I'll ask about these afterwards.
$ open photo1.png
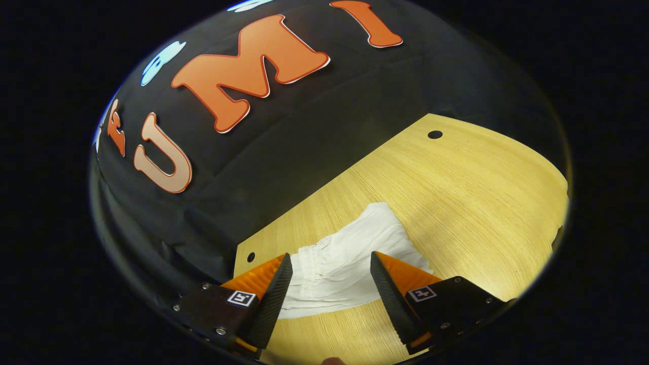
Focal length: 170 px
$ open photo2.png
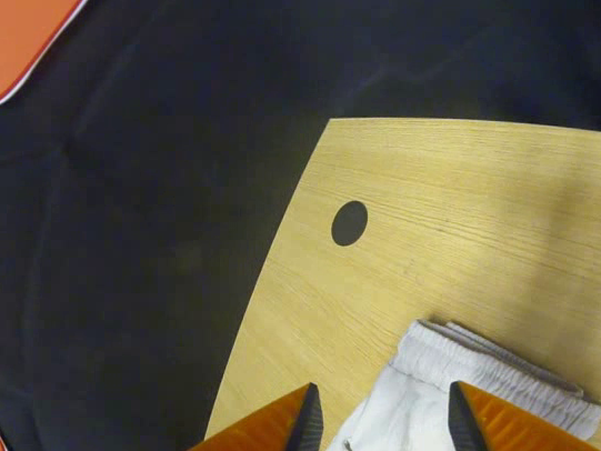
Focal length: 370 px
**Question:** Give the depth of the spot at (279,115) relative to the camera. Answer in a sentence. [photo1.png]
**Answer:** Relative to the camera, the spot at (279,115) sits at a depth of 14.3 in.

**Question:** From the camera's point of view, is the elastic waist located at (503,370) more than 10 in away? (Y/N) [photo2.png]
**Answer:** N

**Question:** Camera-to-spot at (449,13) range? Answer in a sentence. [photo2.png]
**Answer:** The camera depth at the spot at (449,13) is 15.7 in.

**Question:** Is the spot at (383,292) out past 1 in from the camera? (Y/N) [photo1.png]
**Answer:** Y

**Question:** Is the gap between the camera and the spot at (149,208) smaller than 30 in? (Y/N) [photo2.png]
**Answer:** Y

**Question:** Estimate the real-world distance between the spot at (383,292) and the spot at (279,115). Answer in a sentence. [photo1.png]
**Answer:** The estimated distance from the spot at (279,115) to the spot at (383,292) is 17.0 in.

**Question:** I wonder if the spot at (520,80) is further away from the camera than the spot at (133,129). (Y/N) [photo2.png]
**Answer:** Y

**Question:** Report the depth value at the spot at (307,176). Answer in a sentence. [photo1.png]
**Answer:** From the lens, the spot at (307,176) is about 20.4 in away.

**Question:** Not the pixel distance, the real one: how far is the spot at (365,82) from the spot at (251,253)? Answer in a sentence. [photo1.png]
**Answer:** The spot at (365,82) and the spot at (251,253) sit about 30.9 in from each other.

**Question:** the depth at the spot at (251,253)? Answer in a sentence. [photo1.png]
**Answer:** The range from the camera to the spot at (251,253) is 22.0 in.

